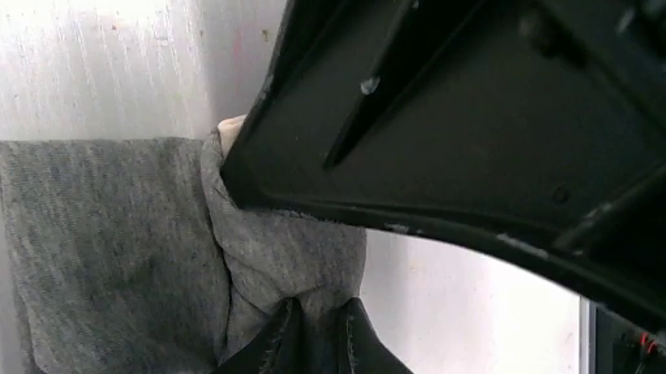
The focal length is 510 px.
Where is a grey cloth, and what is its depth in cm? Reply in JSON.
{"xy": [144, 279], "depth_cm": 13.2}
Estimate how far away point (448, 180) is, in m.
0.081
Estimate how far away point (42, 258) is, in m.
0.113
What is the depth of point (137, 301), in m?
0.131
